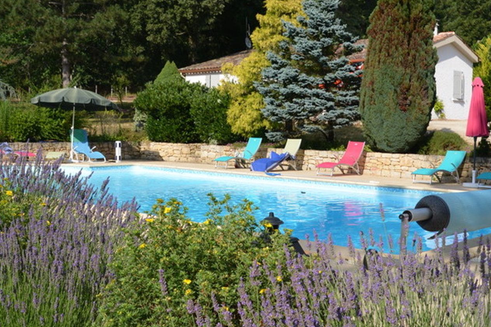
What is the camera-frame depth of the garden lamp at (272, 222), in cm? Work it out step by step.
Edges: (264, 218), (278, 230)
Physical size across the line of sight ≈ 14.6 cm
Apparent size = √((278 − 264)² + (230 − 218)²) = 18 px
Focal length ≈ 580 px
Depth = focal length × physical size ÷ apparent size = 580 × 14.6 ÷ 18 = 470.4 cm
